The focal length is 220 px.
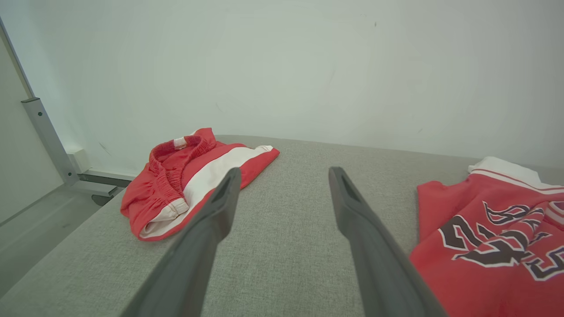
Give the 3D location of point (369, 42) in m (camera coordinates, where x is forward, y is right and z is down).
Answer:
(0.499, 0.209, -0.301)

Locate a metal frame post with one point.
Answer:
(43, 132)

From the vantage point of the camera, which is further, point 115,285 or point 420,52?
point 420,52

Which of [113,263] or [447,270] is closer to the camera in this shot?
[447,270]

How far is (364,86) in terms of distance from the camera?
0.544 m

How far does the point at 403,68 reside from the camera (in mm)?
514

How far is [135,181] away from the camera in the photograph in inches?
11.90

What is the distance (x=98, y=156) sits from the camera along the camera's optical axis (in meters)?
0.755

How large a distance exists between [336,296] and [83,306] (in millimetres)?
225

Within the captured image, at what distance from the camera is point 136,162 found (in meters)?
0.745

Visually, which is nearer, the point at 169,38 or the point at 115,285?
the point at 115,285

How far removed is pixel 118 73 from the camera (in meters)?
0.606

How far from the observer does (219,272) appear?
7.92 inches

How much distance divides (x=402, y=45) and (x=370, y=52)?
7.4cm

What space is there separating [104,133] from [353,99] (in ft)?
2.688

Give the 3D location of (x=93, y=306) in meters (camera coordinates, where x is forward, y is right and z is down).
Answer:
(0.174, -0.167, 0.122)

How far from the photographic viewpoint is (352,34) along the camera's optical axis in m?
0.496

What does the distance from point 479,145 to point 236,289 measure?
730 mm
